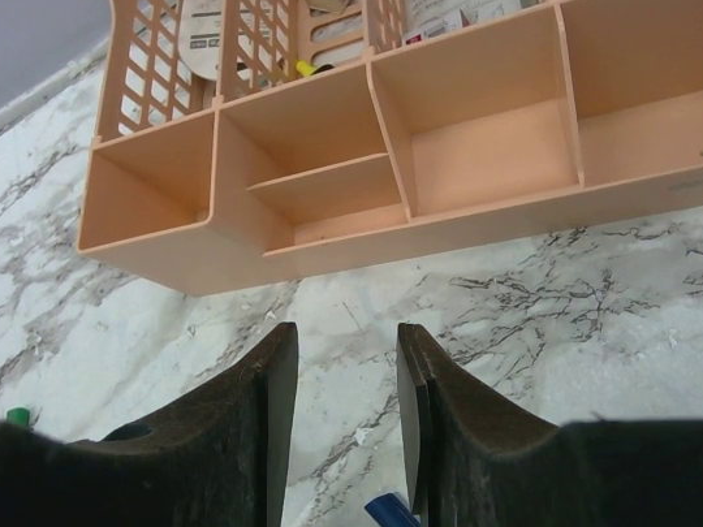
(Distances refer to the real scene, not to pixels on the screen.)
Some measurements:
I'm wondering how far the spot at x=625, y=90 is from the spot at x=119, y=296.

Straight line: 33.8 centimetres.

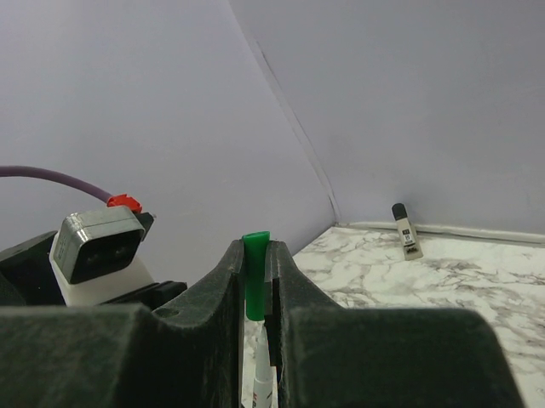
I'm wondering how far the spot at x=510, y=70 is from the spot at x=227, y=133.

Straight line: 55.4 centimetres.

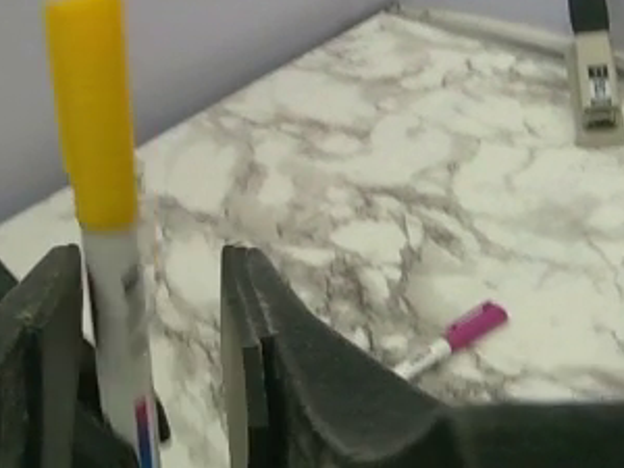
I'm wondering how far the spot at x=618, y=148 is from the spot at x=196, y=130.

Straight line: 35.1 centimetres.

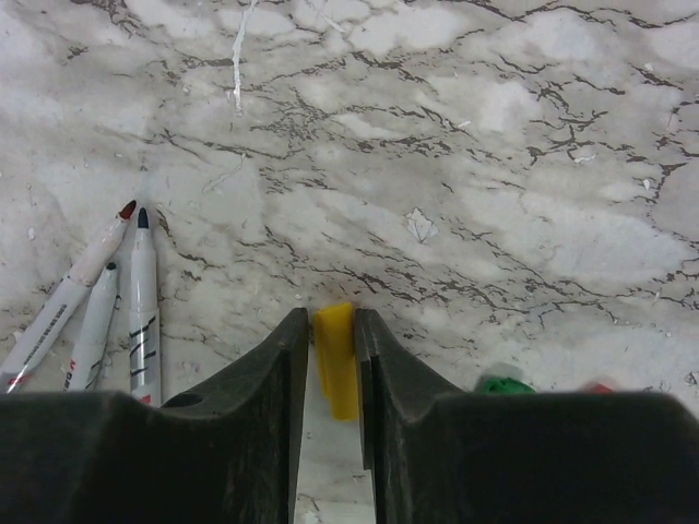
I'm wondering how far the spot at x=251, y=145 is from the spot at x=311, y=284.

Straight line: 5.2 centimetres.

